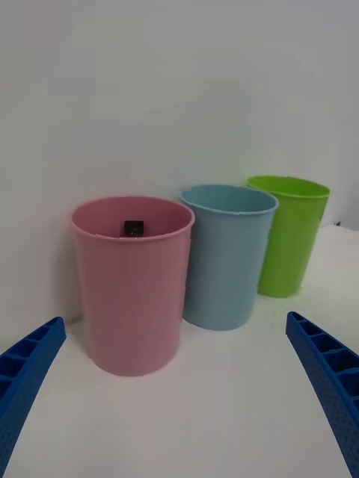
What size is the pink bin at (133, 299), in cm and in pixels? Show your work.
True span: about 26.7 cm
Opposite edges: (132, 196), (132, 376)
Span in pixels = 376 - 196 = 180 px
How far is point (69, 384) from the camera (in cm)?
40.4
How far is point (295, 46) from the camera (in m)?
0.563
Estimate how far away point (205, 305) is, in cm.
49.7
